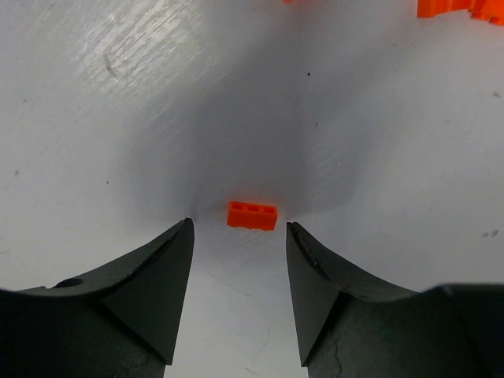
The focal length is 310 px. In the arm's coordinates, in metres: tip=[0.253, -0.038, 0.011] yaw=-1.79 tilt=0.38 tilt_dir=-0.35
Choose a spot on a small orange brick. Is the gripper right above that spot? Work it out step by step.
Small orange brick: at (252, 215)
Where the gripper would land: (238, 223)
Offset right in the picture ≈ 0.006 m
Offset up in the picture ≈ 0.004 m
Picture right, in the arm's axes = (cos(yaw), sin(yaw)) = (cos(-1.79), sin(-1.79)) = (-0.217, -0.976)
Picture up, in the arm's axes = (-sin(yaw), cos(yaw)) = (0.976, -0.217)
Move = offset right · picture right + offset up · picture up = 0.006 · (-0.217, -0.976) + 0.004 · (0.976, -0.217) = (0.003, -0.007) m
Goal = tip + move = (0.253, -0.038) + (0.003, -0.007) = (0.256, -0.045) m
Length of the move = √(0.003² + (-0.007)²) = 0.008 m
Lined up (within 0.02 m)? 0.008 < 0.02, so yes
